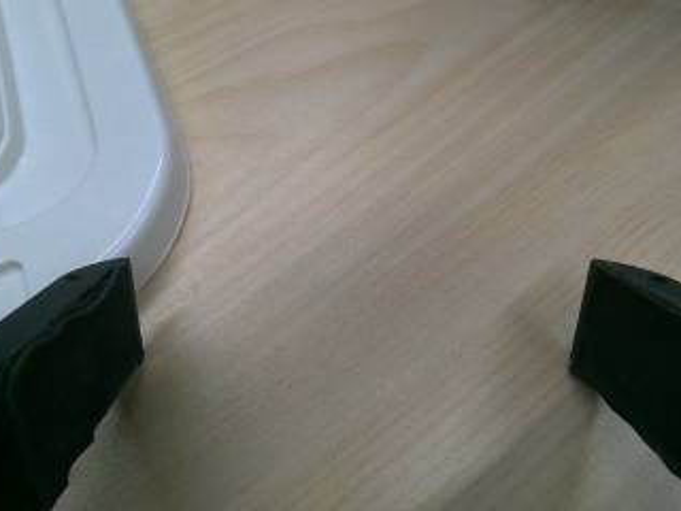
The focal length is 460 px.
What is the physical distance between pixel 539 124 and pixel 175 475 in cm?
12.5

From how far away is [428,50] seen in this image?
14.1 cm

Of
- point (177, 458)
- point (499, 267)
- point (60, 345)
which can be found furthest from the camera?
point (499, 267)

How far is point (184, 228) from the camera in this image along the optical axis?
11.1cm

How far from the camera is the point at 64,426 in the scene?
63mm

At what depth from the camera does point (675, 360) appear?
0.069 metres

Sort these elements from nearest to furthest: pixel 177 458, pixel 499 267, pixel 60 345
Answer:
pixel 60 345 < pixel 177 458 < pixel 499 267

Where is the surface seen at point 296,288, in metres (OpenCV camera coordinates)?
(-0.010, 0.008, 0.105)

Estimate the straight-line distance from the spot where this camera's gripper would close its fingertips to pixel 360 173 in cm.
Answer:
2.9

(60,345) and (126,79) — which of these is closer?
(60,345)

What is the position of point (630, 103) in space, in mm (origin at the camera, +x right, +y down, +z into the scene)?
(83, -44, 136)

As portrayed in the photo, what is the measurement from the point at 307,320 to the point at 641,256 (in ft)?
0.267

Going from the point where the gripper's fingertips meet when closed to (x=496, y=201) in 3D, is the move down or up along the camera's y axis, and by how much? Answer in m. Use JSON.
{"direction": "up", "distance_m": 0.021}

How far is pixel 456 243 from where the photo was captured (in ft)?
0.370

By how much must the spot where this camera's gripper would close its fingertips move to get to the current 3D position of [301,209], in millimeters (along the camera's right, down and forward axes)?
(-14, -19, 1)

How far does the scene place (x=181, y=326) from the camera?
10.0cm

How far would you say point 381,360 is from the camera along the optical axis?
0.326ft

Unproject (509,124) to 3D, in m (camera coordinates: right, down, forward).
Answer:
(0.047, -0.036, 0.130)

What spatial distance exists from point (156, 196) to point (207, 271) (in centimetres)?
2.0

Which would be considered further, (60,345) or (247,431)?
(247,431)

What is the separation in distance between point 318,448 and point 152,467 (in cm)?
3.2

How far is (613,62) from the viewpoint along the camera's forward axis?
0.142 meters

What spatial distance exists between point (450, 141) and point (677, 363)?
0.250 ft

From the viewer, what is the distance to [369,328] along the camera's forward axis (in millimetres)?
102

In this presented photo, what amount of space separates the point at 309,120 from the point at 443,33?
2.15 inches

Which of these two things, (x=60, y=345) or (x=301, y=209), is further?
(x=301, y=209)

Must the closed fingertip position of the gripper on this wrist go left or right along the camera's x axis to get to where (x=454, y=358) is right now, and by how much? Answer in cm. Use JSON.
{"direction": "right", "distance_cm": 2.1}
